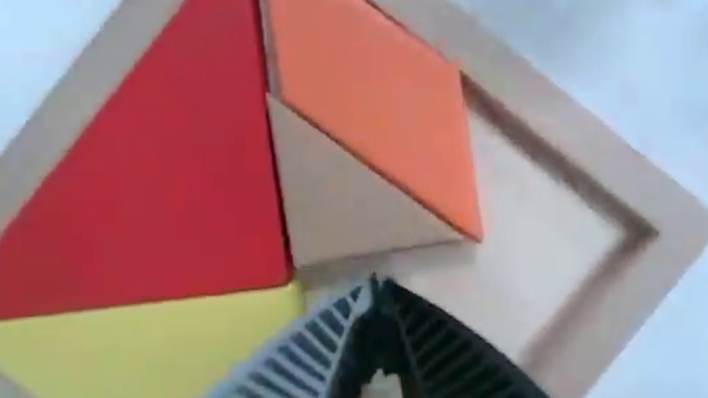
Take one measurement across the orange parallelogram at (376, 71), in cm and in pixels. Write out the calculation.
Actual size ≈ 2.5 cm
Edges: (327, 134), (408, 32)
Size in pixels = √((408 - 327)² + (134 - 32)²) = 130 px
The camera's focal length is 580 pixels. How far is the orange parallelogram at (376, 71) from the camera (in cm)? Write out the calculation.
Distance from the camera = focal length · actual size / size in pixels = 580 · 2.5 / 130 = 11.2 cm
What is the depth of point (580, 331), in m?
0.121
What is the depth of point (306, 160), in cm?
11.3
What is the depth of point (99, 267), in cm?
11.3
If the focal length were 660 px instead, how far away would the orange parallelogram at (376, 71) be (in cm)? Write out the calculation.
Distance from the camera = focal length · actual size / size in pixels = 660 · 2.5 / 130 = 12.7 cm
